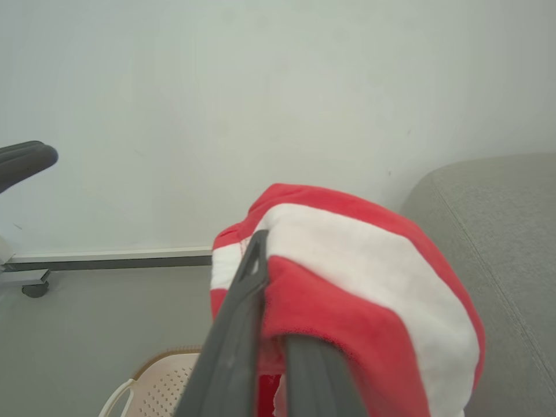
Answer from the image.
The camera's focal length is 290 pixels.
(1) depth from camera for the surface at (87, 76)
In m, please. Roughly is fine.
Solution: 0.58 m.
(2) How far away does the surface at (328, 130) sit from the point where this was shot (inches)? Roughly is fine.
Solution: 23 in.
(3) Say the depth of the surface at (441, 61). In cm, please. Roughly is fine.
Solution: 50 cm.
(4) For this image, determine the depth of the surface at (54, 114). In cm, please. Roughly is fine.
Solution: 63 cm.
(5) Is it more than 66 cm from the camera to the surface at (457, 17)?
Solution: No.
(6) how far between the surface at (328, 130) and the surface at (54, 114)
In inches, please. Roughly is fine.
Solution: 23 in.
